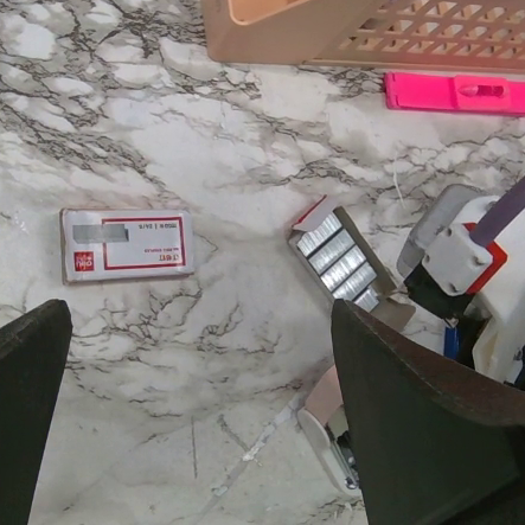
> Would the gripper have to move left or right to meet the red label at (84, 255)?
Relative to the end effector, the red label at (84, 255) falls on the left.
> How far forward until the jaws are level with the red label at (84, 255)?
The approach-axis offset between the TCP and the red label at (84, 255) is 3.3 inches.
